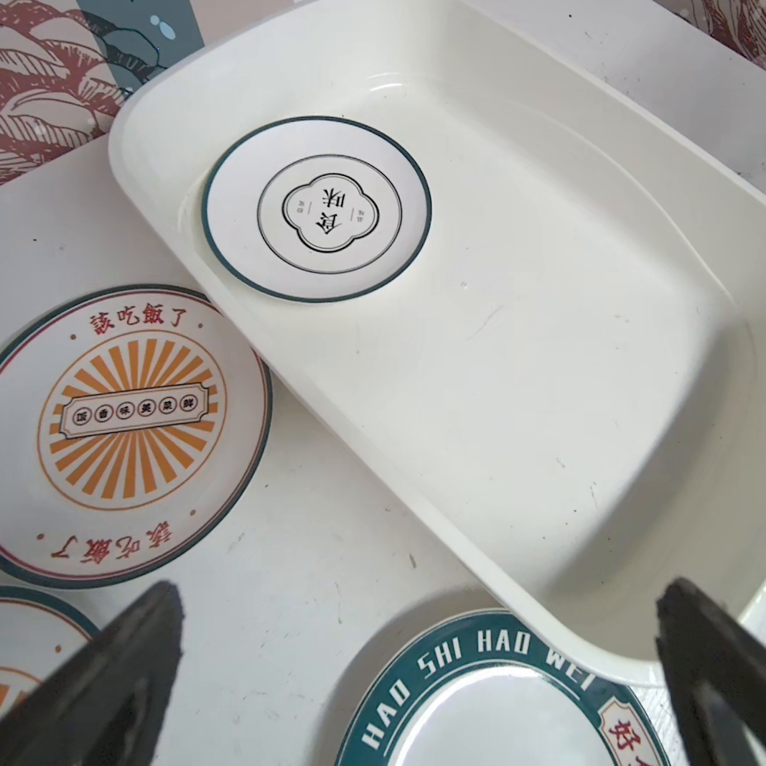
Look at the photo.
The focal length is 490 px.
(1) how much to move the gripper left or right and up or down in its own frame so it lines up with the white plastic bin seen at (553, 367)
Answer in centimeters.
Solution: 10.6 centimeters right and 10.3 centimeters down
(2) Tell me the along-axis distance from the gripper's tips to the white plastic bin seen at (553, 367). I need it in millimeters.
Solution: ~250 millimeters
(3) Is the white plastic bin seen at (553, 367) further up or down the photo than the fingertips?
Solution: up
